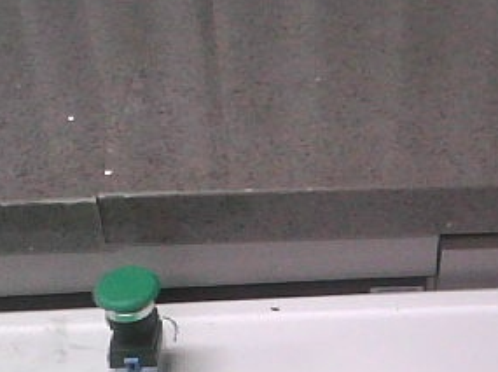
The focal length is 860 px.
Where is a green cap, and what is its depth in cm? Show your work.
Pixel: (128, 289)
Edge pixels: (95, 289), (158, 289)
Apparent size = 158 - 95 = 63 px
Real size ~ 3.7 cm
Distance = focal length * real size / apparent size = 860 * 3.7 / 63 = 50.5 cm
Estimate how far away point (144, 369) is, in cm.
52.2
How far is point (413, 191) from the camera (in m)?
0.56
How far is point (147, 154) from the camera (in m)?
0.60
